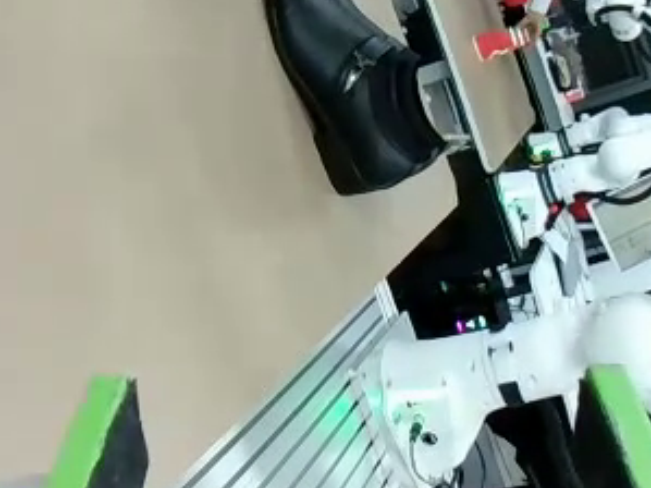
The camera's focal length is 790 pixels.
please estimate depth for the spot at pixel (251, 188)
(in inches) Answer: 25.0 in
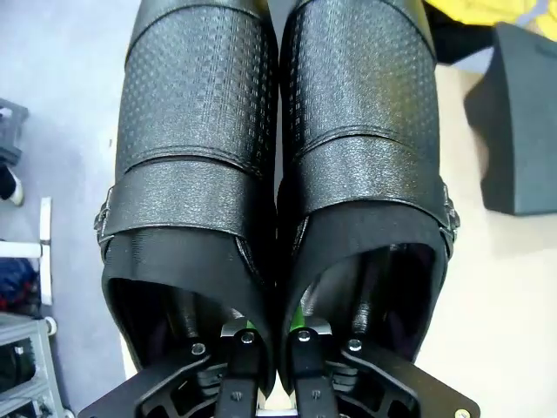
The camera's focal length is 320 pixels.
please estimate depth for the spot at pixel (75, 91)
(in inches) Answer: 51.6 in
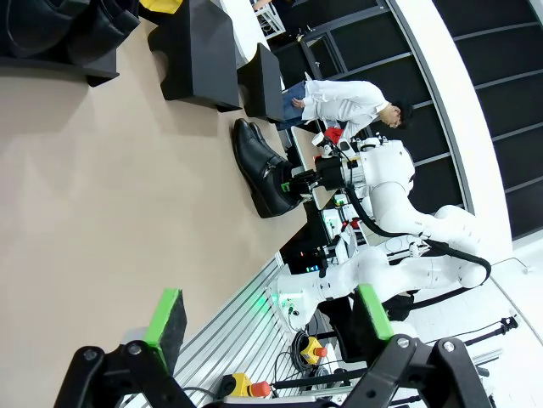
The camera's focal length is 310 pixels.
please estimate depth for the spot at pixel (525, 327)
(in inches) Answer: 77.5 in
